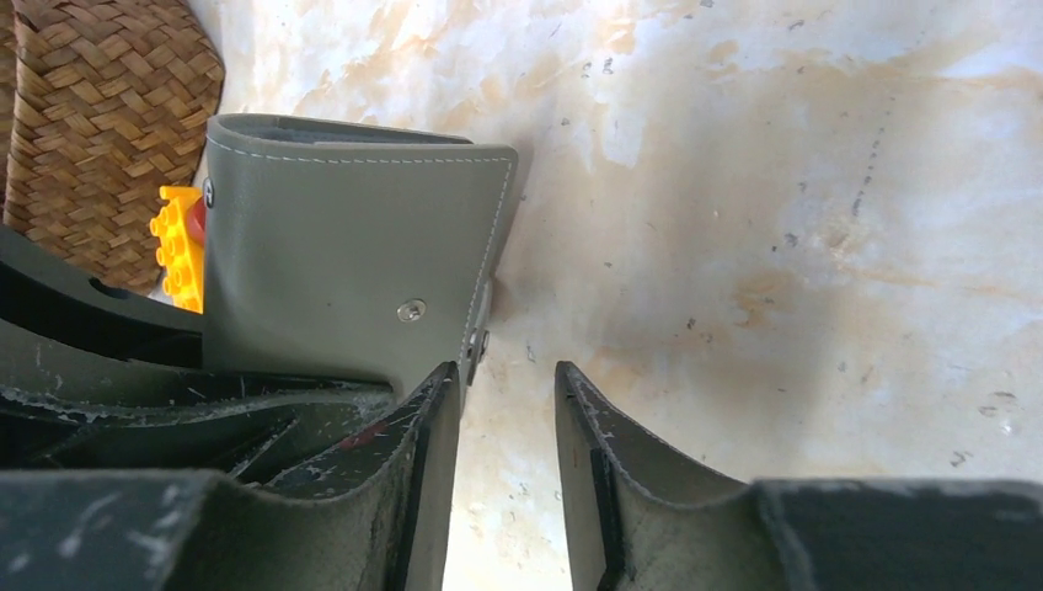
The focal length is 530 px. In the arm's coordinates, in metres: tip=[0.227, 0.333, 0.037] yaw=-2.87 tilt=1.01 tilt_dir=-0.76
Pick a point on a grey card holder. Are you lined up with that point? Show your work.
Grey card holder: pixel (357, 214)
Going straight down, the gripper lands at: (554, 361)
Gap right in the image ≈ -0.018 m
Gap up in the image ≈ 0.041 m
Image right, in the arm's axes = (cos(yaw), sin(yaw)) = (cos(-2.87), sin(-2.87)) = (-0.963, -0.268)
Image up, in the arm's axes = (-sin(yaw), cos(yaw)) = (0.268, -0.963)
Move = gap right × image right + gap up × image up = -0.018 × (-0.963, -0.268) + 0.041 × (0.268, -0.963) = (0.028, -0.035) m
New position = tip + move = (0.227, 0.333) + (0.028, -0.035) = (0.255, 0.298) m
Length of the move = √(0.028² + (-0.035)²) = 0.045 m
Lined up (within 0.02 m)? 0.045 ≥ 0.02, so no
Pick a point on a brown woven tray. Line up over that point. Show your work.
Brown woven tray: pixel (117, 73)
Going straight down, the gripper lands at: (554, 361)
Gap right in the image ≈ -0.207 m
Gap up in the image ≈ 0.118 m
Image right, in the arm's axes = (cos(yaw), sin(yaw)) = (cos(-2.87), sin(-2.87)) = (-0.963, -0.268)
Image up, in the arm's axes = (-sin(yaw), cos(yaw)) = (0.268, -0.963)
Move = gap right × image right + gap up × image up = -0.207 × (-0.963, -0.268) + 0.118 × (0.268, -0.963) = (0.231, -0.058) m
New position = tip + move = (0.227, 0.333) + (0.231, -0.058) = (0.458, 0.275) m
Length of the move = √(0.231² + (-0.058)²) = 0.238 m
Lined up already (within 0.02 m)? 0.238 ≥ 0.02, so no
